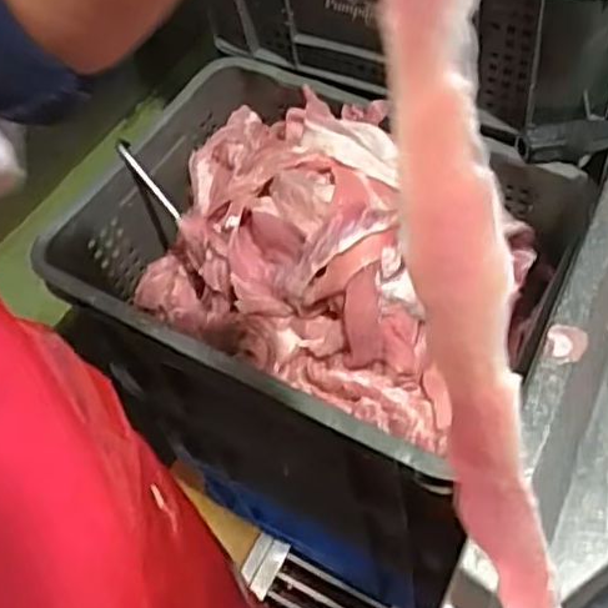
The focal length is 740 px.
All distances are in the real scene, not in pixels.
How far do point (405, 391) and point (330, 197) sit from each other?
213 millimetres

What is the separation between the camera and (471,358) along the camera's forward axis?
30.4cm

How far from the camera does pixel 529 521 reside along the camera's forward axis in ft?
1.18

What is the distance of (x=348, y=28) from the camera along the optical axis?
0.81 m

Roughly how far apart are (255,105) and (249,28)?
0.11 meters

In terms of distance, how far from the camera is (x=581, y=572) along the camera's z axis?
504 millimetres

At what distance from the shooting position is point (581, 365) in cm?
55.2

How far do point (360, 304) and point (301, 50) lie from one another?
33.9 cm

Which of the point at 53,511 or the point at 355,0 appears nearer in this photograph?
the point at 53,511

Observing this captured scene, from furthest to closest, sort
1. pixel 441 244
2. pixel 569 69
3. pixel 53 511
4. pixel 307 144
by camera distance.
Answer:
pixel 307 144, pixel 569 69, pixel 53 511, pixel 441 244

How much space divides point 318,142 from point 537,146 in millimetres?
261

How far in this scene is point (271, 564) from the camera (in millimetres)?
1359

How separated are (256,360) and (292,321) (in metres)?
0.07

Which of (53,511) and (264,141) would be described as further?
(264,141)

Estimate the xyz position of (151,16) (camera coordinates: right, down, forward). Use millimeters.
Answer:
(-64, -120, 303)

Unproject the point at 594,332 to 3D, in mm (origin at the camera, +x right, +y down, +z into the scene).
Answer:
(227, 22, 568)

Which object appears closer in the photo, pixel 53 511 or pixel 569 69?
pixel 53 511

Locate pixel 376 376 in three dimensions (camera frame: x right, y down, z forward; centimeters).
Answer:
(7.6, 6.8, 77.2)

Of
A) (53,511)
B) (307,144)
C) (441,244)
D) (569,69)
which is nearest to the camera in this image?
(441,244)

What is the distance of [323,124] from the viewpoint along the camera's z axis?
0.79 metres

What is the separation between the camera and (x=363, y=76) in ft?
2.77

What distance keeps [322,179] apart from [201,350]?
20.9 centimetres

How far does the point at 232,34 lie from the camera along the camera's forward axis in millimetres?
893
